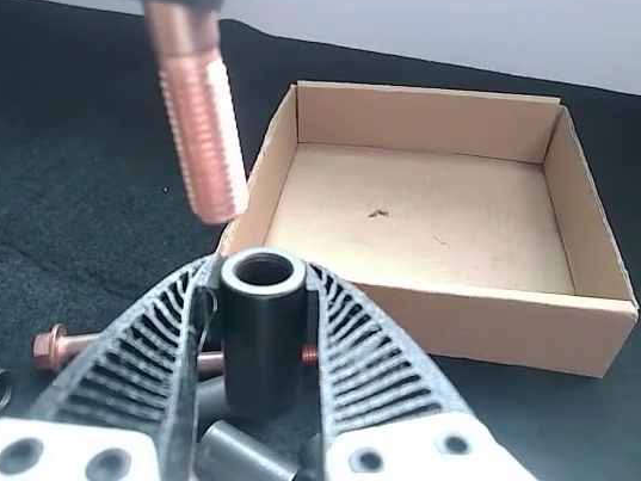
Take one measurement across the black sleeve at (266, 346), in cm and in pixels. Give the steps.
True size ~ 4.0 cm
Edges: (266, 248), (266, 419)
Size in the image = 419 - 248 = 171 px
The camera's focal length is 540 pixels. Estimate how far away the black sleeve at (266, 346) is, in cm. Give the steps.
Distance from the camera = focal length * true size / size in the image = 540 * 4.0 / 171 = 12.6 cm
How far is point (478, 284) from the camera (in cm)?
25.8
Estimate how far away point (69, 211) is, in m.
0.33
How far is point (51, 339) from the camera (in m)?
0.23
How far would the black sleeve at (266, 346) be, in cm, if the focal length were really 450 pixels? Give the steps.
Distance from the camera = focal length * true size / size in the image = 450 * 4.0 / 171 = 10.5 cm
